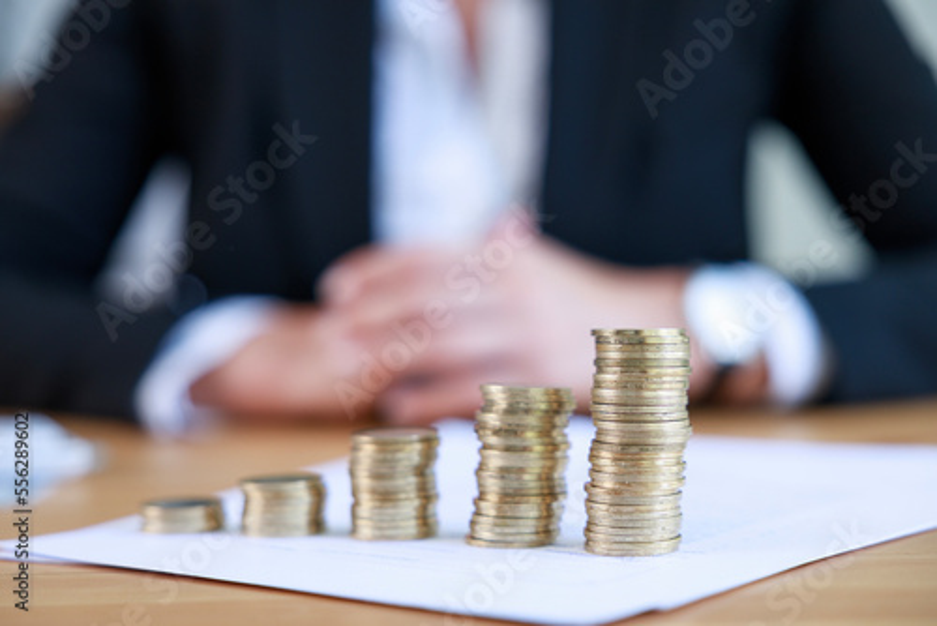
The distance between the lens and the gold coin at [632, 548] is 42cm.
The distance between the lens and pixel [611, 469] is 43cm.
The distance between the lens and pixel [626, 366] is 43cm.
